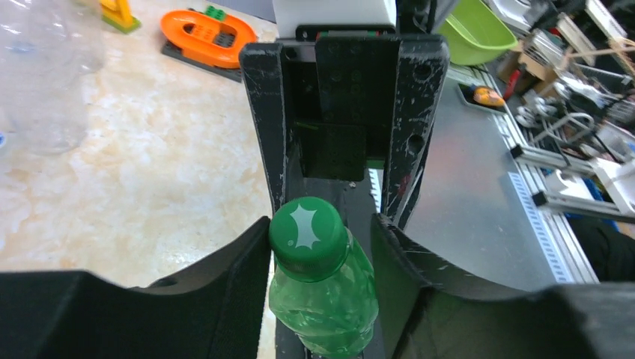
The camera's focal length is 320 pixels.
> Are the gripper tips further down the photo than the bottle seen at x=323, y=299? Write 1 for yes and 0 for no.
0
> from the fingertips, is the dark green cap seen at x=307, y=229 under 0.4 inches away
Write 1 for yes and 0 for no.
0
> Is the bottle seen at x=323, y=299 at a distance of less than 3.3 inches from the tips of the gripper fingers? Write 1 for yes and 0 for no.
1
